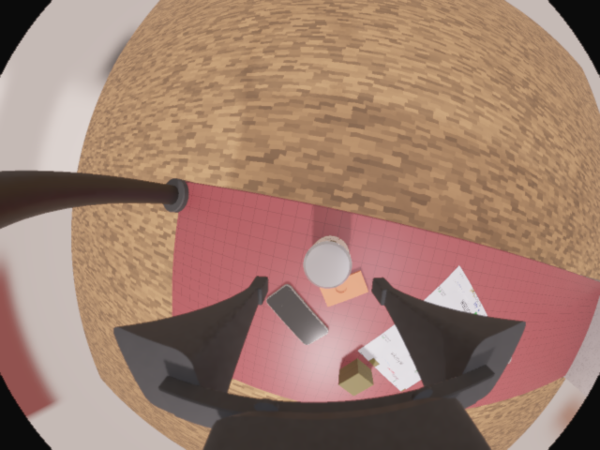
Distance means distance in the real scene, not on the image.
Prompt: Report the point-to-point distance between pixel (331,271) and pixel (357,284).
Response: 124 millimeters

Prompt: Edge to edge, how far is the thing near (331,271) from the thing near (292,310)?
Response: 70 millimeters

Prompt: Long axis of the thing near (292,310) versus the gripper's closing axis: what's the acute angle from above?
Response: 49 degrees

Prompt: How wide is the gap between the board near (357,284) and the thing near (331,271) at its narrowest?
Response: 16 millimeters

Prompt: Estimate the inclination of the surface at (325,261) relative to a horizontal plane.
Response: 0 degrees

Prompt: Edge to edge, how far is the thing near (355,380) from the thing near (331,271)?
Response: 224 millimeters

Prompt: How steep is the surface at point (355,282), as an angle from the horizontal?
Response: 0 degrees

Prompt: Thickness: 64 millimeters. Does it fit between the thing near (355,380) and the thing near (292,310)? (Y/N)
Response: Y

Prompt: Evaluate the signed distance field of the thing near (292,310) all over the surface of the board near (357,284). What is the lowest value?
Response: 34 millimeters

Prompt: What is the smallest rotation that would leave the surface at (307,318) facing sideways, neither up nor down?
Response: 90 degrees

